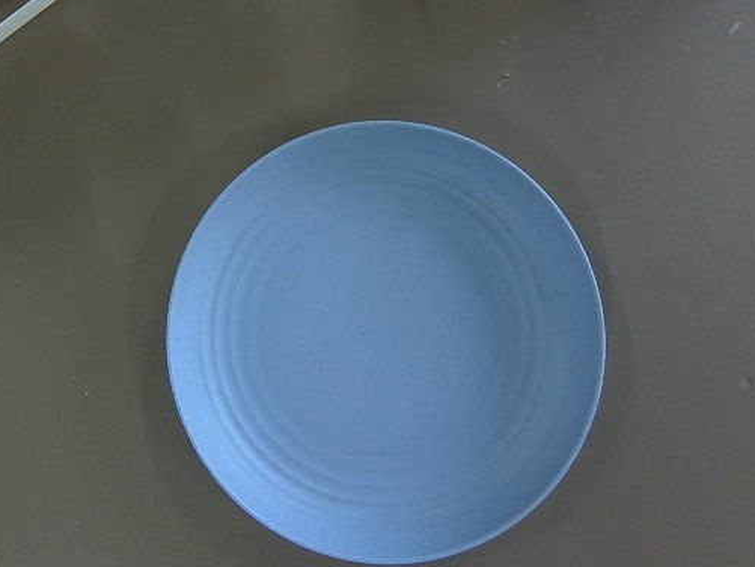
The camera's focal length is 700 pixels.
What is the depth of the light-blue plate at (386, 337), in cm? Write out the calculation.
Actual size ≈ 22.7 cm
Edge pixels: (168, 342), (603, 342)
Apparent size = 603 - 168 = 435 px
Depth = focal length * actual size / apparent size = 700 * 22.7 / 435 = 36.5 cm
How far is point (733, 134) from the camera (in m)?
0.392
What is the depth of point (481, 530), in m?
0.356
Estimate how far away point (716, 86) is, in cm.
39.6
